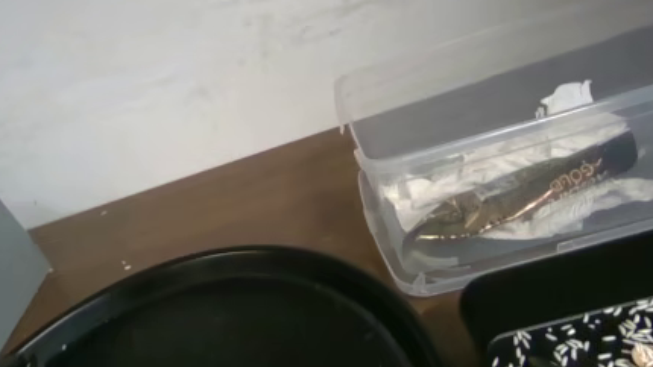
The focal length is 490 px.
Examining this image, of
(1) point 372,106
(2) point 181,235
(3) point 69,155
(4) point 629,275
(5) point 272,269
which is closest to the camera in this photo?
(4) point 629,275

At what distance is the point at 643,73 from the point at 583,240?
0.247 metres

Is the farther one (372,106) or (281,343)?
(372,106)

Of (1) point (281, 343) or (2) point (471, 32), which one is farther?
(2) point (471, 32)

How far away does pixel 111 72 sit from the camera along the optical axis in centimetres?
55.5

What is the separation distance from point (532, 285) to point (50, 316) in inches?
16.20

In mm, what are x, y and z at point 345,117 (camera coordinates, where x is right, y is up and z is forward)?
(14, 53, 401)

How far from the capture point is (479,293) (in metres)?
0.300

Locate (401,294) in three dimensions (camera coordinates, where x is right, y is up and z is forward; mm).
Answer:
(51, -77, 343)

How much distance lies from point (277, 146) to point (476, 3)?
0.284 metres

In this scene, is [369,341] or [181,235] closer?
[369,341]

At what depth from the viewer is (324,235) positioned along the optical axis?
1.429 ft

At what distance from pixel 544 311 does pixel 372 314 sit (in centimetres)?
10.1

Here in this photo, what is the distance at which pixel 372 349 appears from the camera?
304 mm

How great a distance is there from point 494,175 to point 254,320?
0.627 feet

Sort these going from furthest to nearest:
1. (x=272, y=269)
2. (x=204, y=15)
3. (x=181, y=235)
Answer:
(x=204, y=15) > (x=181, y=235) > (x=272, y=269)

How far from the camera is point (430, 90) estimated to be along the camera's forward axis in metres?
0.469

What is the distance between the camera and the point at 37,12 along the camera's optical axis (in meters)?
0.514

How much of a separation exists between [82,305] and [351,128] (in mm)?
271

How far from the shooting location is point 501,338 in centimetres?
29.1

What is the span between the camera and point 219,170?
2.013 feet

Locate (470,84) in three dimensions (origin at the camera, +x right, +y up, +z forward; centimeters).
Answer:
(13.2, 9.2, 47.8)

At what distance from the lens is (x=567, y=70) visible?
0.499 metres
